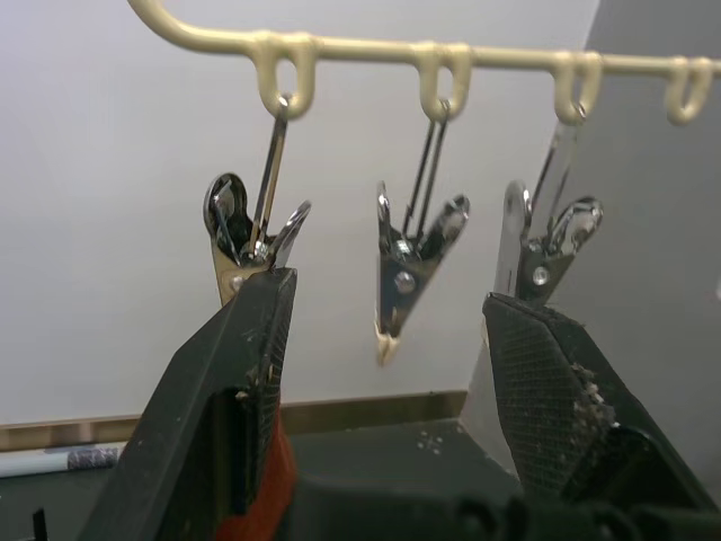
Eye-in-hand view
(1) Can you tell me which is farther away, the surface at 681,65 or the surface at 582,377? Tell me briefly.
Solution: Probably the surface at 681,65.
